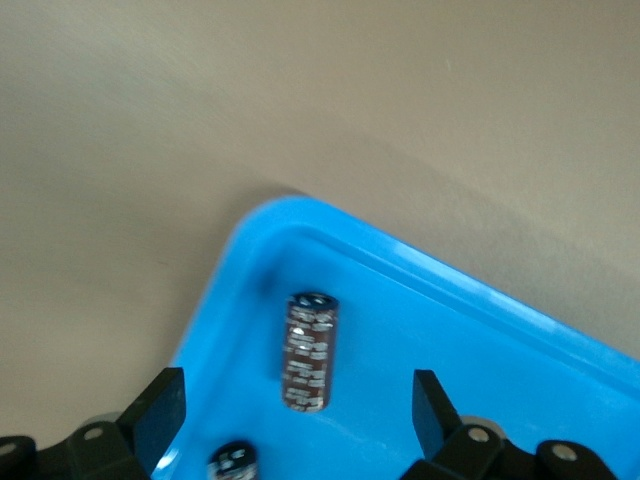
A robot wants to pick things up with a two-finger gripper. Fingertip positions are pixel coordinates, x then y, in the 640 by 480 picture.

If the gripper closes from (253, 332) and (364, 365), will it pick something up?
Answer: Yes

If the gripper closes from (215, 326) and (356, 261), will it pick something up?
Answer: No

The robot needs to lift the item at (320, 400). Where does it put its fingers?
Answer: [[265, 341], [352, 347]]

